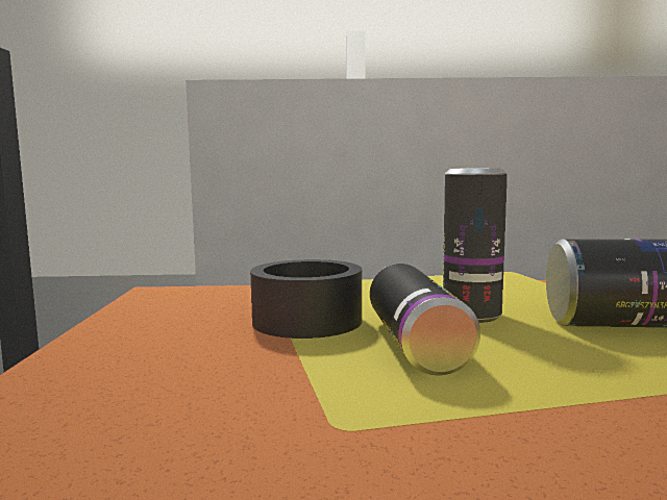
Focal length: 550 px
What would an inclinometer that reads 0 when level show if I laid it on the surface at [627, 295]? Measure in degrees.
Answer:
87
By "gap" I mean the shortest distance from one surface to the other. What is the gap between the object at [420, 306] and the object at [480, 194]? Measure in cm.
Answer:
1.9
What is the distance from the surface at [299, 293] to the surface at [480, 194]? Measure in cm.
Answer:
17.3
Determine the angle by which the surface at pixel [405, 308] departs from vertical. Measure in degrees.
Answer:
38
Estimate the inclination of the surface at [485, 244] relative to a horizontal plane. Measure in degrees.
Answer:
90
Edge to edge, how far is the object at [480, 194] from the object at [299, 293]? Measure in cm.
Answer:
7.5
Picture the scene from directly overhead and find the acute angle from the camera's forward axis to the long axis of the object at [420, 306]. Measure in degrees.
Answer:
6
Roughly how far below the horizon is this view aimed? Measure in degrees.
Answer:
9
